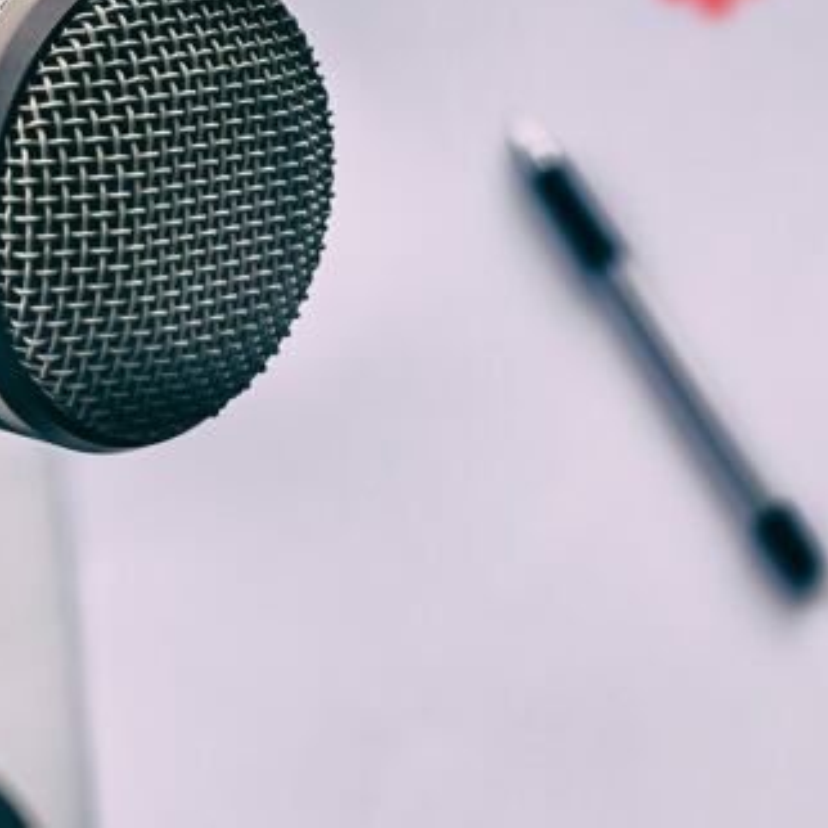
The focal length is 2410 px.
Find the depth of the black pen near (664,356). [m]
0.522 meters.
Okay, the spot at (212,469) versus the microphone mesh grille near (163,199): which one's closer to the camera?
The microphone mesh grille near (163,199).
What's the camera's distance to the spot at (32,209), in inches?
10.9 inches.
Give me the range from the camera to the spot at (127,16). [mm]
282 millimeters.
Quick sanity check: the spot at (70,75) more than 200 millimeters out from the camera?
Yes.
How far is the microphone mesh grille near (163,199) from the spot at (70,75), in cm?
1.8 centimeters.
